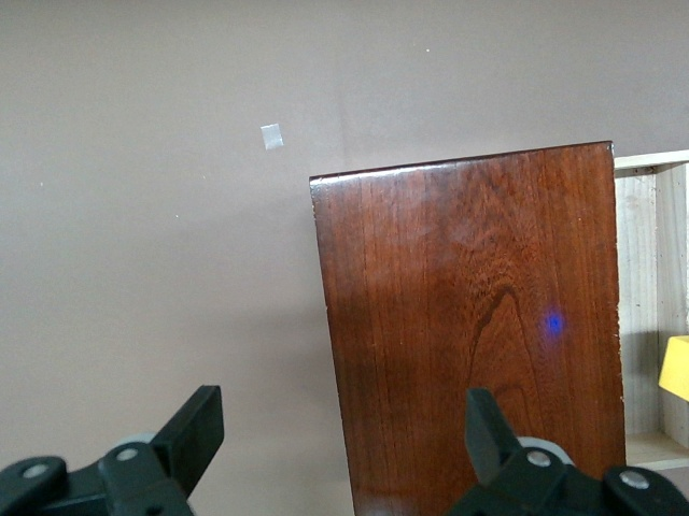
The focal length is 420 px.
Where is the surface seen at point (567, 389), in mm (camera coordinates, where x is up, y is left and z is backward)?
(-113, -196, -369)

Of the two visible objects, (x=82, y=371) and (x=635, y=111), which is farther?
(x=82, y=371)

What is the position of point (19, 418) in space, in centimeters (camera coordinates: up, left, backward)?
(-22.6, 47.5, -60.0)

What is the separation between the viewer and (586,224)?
35.0 cm

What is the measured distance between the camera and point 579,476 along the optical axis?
10.5cm

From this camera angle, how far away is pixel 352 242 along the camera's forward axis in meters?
0.352

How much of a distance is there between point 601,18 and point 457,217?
396 millimetres

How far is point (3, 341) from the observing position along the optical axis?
58.5 cm

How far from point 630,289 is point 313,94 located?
437mm

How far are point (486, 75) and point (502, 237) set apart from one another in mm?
289

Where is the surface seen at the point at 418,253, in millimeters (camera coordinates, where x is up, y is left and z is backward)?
(8, -59, -353)

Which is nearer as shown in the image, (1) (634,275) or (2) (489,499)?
(2) (489,499)

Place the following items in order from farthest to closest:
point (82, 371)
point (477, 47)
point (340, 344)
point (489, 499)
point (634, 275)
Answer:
point (82, 371), point (477, 47), point (634, 275), point (340, 344), point (489, 499)

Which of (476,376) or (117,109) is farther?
(117,109)

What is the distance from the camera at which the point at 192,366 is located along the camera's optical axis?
1.926 ft

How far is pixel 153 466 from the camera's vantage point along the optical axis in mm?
104

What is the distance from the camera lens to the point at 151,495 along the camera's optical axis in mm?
88

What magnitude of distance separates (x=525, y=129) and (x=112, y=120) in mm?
542

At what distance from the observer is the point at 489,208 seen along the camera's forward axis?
13.71 inches

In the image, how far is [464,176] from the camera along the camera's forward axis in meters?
0.345

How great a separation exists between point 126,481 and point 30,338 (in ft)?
2.065

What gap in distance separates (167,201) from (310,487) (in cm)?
45.6

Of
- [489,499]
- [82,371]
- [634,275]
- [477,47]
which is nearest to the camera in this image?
[489,499]
